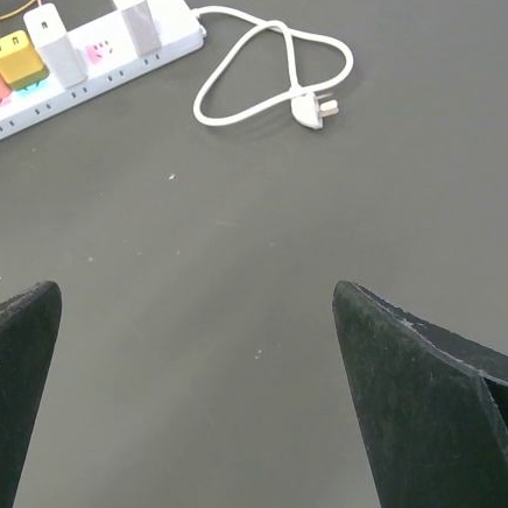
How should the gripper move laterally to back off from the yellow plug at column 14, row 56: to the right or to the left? right
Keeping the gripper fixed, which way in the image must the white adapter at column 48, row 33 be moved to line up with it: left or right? right
